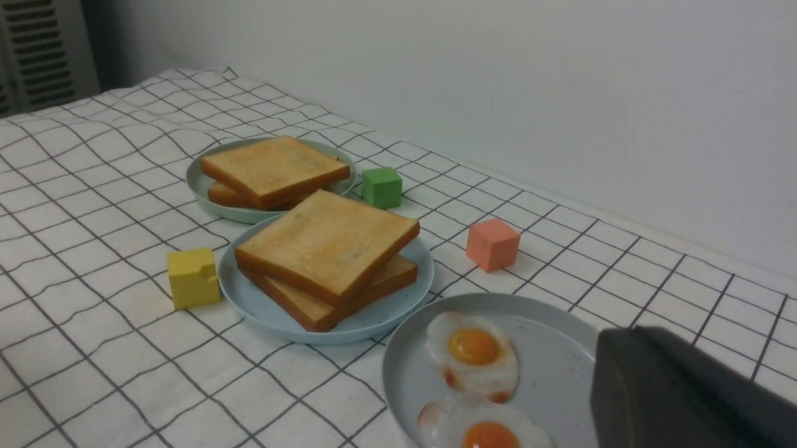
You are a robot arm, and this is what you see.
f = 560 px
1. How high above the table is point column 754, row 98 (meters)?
roughly 0.163 meters
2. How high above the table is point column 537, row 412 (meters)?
roughly 0.000 meters
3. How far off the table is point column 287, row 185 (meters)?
roughly 0.035 meters
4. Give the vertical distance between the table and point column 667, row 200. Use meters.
roughly 0.040 meters
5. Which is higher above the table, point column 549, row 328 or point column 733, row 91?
point column 733, row 91
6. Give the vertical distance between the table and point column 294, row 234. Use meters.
roughly 0.041 meters
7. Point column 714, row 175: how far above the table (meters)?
roughly 0.081 meters
